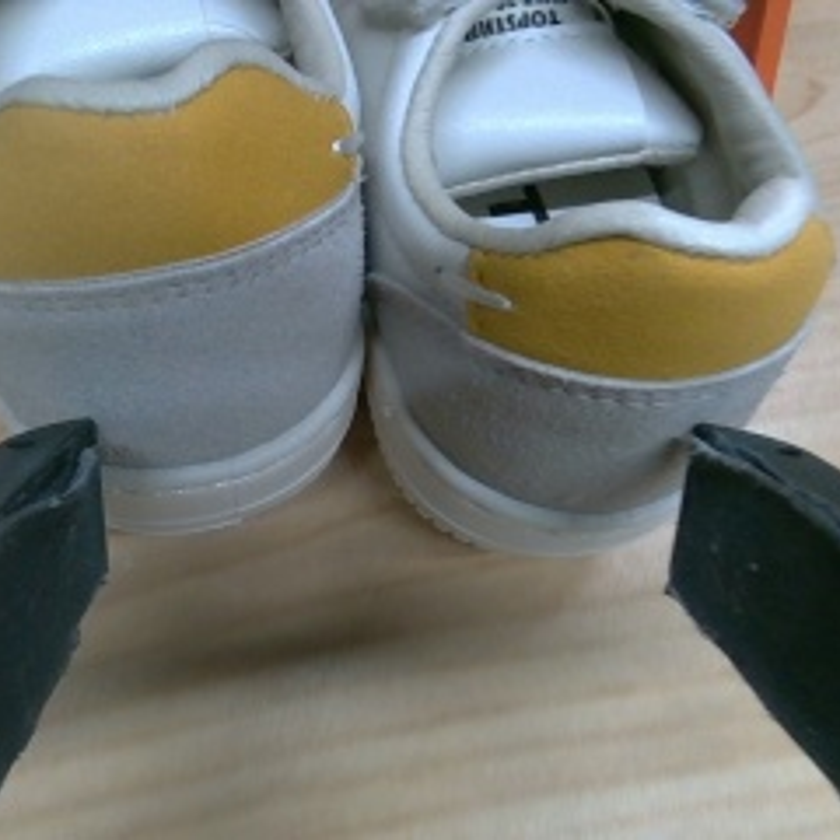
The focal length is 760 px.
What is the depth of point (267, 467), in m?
0.102
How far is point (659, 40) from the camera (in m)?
0.092
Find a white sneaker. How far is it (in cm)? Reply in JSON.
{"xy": [600, 250], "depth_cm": 8.0}
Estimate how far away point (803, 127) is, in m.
0.203
